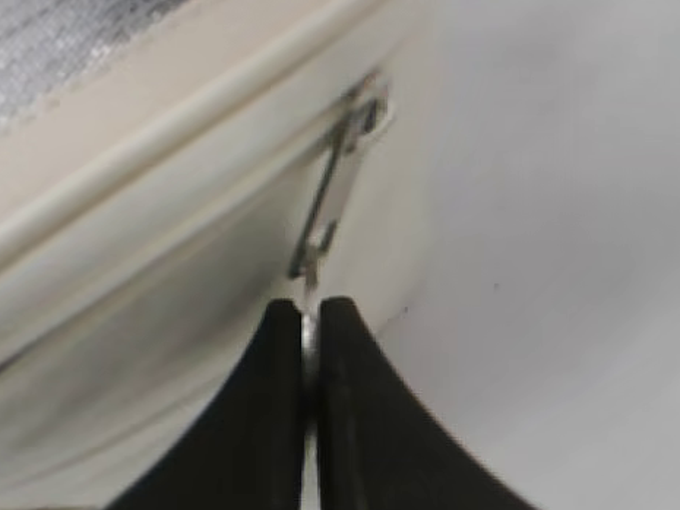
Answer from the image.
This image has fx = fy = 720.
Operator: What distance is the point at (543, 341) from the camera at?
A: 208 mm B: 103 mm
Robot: A
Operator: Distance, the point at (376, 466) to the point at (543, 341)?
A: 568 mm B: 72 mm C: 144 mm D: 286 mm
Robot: C
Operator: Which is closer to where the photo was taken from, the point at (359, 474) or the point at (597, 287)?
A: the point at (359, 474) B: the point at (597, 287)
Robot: A
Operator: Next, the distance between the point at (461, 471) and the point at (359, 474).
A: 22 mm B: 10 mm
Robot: B
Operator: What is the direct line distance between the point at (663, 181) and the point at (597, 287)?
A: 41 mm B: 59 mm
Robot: A
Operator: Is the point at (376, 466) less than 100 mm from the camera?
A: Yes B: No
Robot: A
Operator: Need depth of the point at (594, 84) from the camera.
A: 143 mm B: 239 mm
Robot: B
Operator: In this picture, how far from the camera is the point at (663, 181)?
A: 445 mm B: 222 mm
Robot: B
